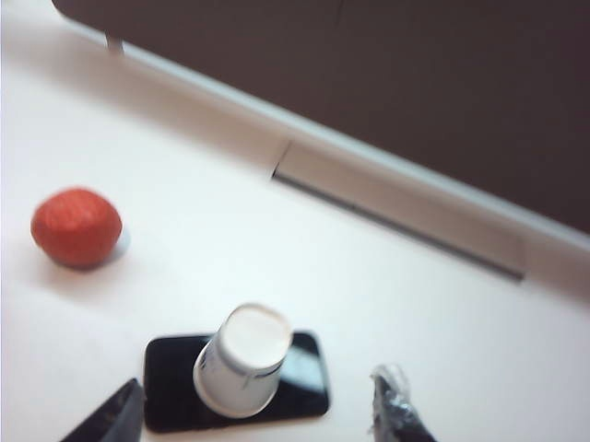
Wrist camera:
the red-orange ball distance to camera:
14.6 in
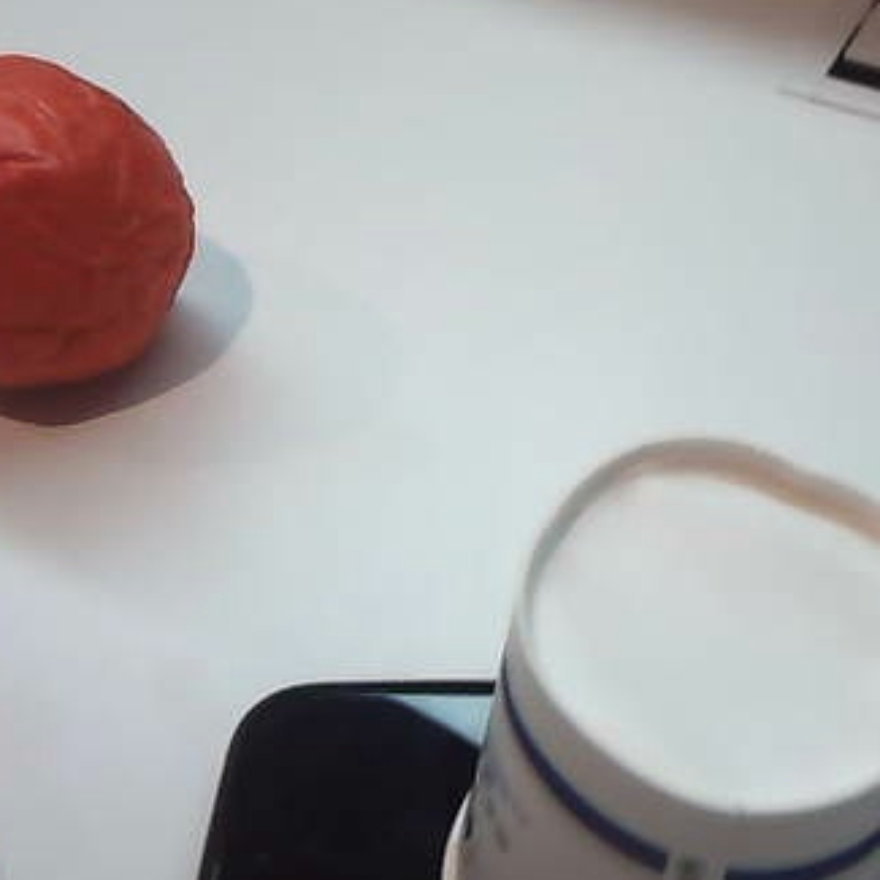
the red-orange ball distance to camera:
10.0 in
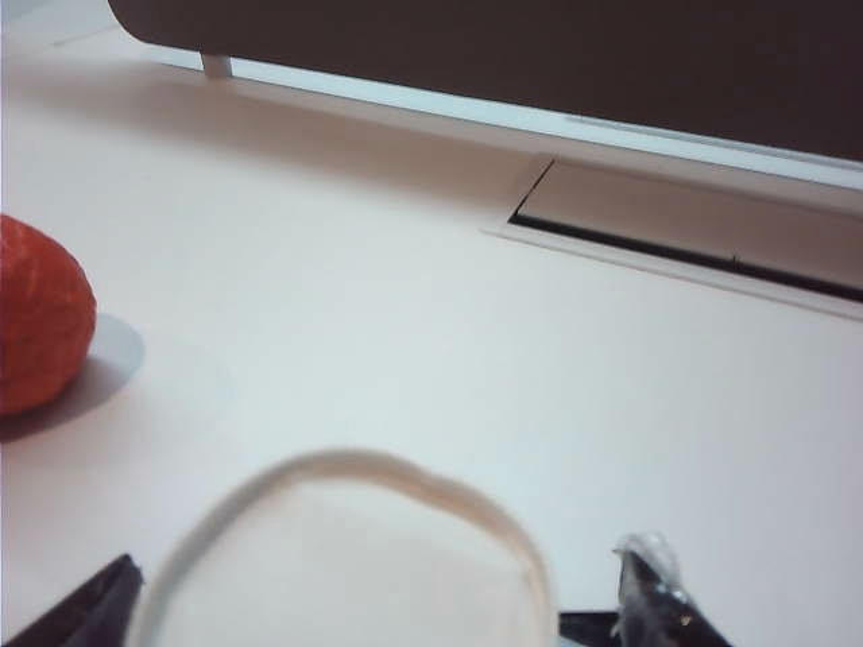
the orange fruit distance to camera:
8.2 in
